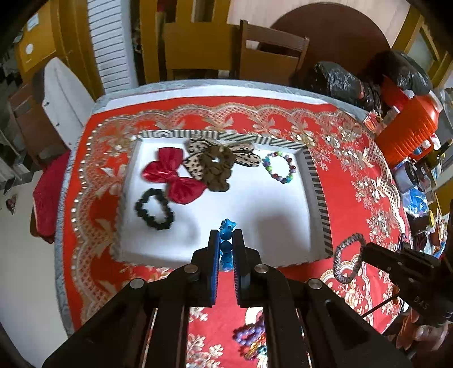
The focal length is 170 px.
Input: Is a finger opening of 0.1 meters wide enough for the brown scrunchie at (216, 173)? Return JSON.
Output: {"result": true}
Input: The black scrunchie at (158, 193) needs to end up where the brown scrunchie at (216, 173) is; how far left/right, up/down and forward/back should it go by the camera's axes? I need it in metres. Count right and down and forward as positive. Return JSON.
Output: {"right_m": 0.090, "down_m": -0.033, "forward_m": 0.023}
